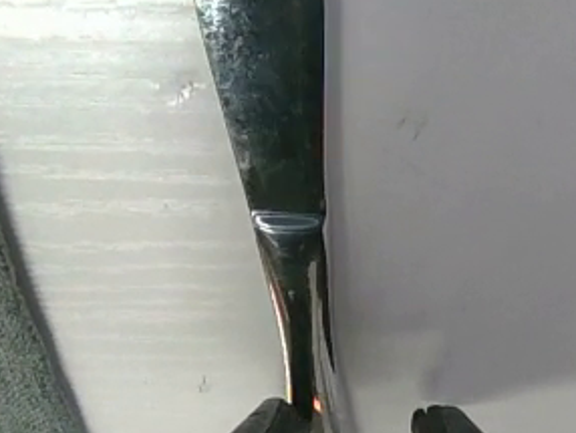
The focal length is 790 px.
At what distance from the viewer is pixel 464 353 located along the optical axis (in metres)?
0.141

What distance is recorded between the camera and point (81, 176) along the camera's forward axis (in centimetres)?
12.5

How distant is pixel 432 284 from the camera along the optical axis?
5.18 inches

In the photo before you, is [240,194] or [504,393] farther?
[504,393]

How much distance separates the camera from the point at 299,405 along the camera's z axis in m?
0.147

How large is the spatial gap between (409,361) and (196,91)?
0.208ft

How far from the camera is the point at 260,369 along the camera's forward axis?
15.0cm

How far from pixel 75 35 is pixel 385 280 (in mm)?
60

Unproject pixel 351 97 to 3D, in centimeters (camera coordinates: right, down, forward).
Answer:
(0.9, -1.6, 11.2)

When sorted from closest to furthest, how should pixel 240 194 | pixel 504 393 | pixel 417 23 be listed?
pixel 417 23 → pixel 240 194 → pixel 504 393

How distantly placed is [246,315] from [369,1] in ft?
0.200

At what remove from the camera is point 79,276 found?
138mm

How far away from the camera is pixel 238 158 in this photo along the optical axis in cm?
11.8

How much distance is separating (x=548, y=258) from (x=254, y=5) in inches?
2.39

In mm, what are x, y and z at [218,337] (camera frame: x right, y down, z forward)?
(-12, 22, 145)

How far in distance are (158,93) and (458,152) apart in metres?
0.043

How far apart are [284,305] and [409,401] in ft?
0.122

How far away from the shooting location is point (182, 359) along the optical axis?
0.492ft

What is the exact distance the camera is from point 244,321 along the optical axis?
0.464 feet

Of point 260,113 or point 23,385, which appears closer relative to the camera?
point 260,113

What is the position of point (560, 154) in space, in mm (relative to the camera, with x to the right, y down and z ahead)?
(40, -9, 113)

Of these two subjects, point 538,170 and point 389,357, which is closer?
point 538,170

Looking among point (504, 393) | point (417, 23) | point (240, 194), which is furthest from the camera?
point (504, 393)
